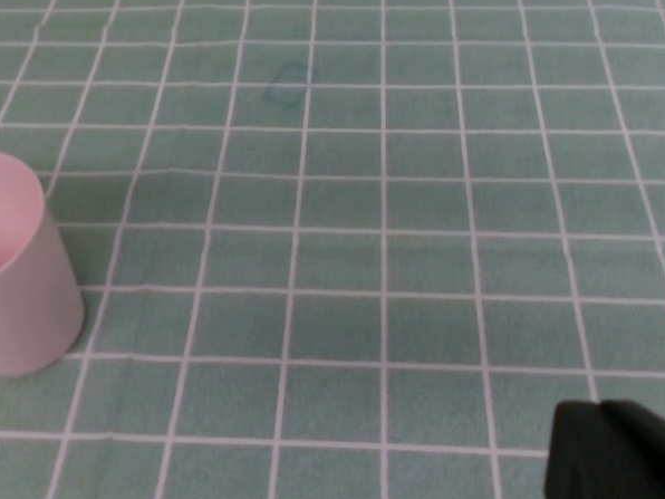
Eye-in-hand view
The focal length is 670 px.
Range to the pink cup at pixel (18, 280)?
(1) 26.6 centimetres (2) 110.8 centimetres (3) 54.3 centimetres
1
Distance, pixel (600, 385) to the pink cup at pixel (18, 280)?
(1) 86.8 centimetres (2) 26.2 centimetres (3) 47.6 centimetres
2
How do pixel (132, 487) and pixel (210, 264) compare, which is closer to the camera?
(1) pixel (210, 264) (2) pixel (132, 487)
2
